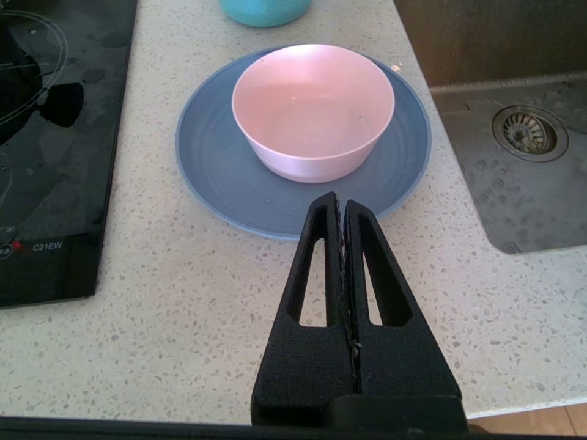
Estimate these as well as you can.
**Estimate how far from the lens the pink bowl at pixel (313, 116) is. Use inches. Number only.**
13.0

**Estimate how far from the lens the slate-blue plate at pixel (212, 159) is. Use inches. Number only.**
12.2

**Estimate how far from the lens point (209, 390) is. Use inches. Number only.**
9.5

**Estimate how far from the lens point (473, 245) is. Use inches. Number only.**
11.1

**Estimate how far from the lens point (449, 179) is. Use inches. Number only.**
12.3

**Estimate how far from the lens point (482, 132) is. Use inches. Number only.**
25.2

